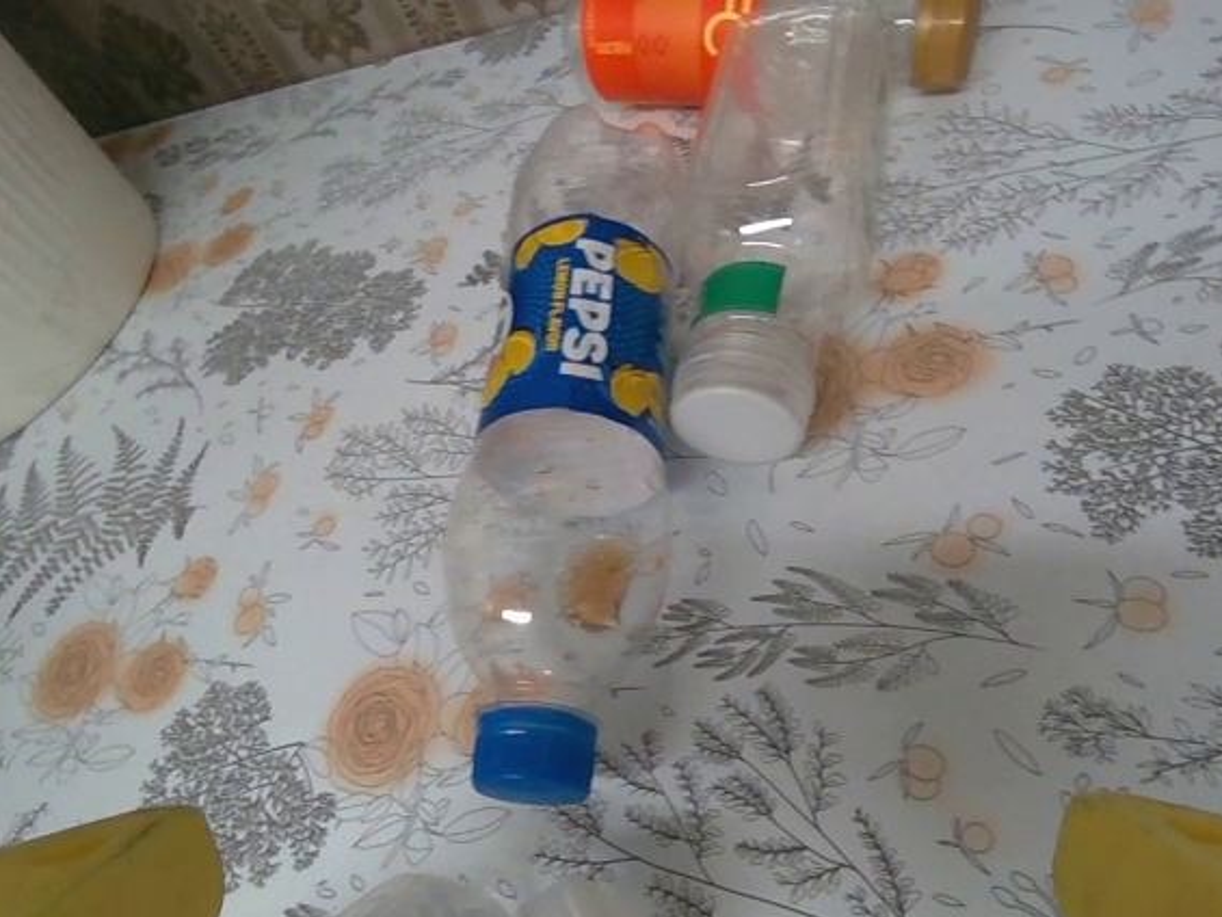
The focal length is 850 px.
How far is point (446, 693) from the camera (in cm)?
26.4
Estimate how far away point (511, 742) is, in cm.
19.9
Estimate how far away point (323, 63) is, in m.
0.550
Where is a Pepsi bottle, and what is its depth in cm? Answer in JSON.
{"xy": [556, 479], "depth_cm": 21.4}
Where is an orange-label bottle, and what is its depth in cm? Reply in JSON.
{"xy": [665, 33], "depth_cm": 32.6}
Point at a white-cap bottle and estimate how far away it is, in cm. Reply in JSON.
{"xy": [762, 284], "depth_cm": 24.2}
